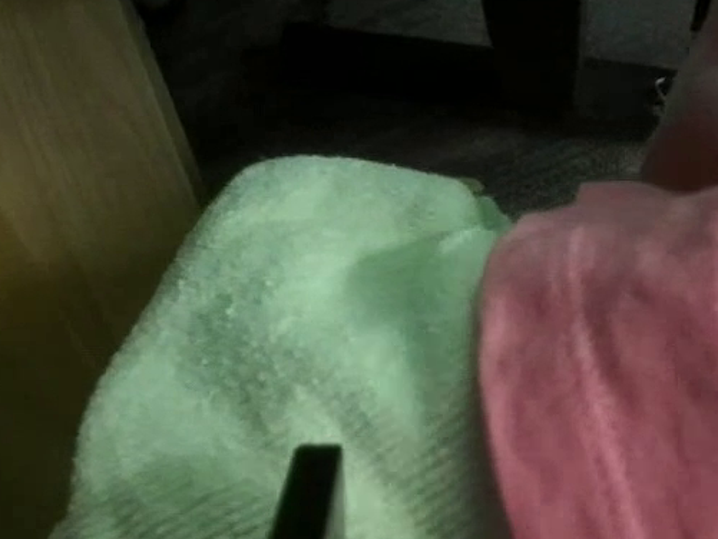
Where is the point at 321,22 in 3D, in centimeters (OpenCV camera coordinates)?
(-4.3, -29.5, 128.9)

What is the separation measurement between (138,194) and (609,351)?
439 millimetres

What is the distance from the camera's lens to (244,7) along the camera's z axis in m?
1.331

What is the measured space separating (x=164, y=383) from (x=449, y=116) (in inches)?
43.58

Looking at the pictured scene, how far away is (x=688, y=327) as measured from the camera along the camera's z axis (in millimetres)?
144

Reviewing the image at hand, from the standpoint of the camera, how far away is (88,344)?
54.9cm

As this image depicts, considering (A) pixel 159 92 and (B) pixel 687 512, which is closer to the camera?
(B) pixel 687 512

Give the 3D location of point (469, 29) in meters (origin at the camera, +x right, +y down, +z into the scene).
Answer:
(0.132, -0.284, 1.263)

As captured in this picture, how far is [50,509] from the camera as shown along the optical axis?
0.423 m

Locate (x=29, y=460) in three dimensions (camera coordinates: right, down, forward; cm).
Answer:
(-13.4, 7.8, 43.4)

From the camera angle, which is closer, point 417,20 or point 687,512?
point 687,512

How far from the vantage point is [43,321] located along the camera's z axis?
0.528 m

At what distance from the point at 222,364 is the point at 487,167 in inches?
42.92

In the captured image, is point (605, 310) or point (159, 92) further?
point (159, 92)

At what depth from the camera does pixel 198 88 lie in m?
1.342

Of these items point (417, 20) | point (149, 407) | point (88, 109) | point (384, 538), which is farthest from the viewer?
point (417, 20)

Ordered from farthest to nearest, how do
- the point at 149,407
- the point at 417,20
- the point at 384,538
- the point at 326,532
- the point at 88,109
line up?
the point at 417,20, the point at 88,109, the point at 149,407, the point at 384,538, the point at 326,532

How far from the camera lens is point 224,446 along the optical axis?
0.566 ft

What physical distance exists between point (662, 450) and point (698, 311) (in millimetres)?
20

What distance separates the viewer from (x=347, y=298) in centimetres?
18.6

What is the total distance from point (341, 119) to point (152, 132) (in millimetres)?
747

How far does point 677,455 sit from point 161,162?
17.62 inches

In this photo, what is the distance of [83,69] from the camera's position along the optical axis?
1.864 feet
